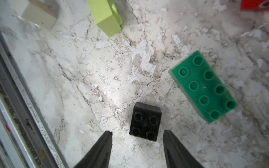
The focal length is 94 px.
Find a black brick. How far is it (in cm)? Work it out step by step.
Position in the image: (145, 120)
Opposite edges: (131, 119), (159, 124)
Apparent size = √((159 - 131)² + (124 - 119)²) = 28 px
True size ≈ 3.0 cm
Depth = focal length · true size / apparent size = 94 · 3.0 / 28 = 10.1 cm
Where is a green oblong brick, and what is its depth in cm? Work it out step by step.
Position in the image: (203, 87)
Opposite edges: (182, 60), (222, 115)
Apparent size = √((222 - 182)² + (115 - 60)²) = 68 px
True size ≈ 6.4 cm
Depth = focal length · true size / apparent size = 94 · 6.4 / 68 = 8.8 cm
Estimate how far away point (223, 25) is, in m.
0.104
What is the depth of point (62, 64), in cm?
13.7
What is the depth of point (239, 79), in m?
0.106
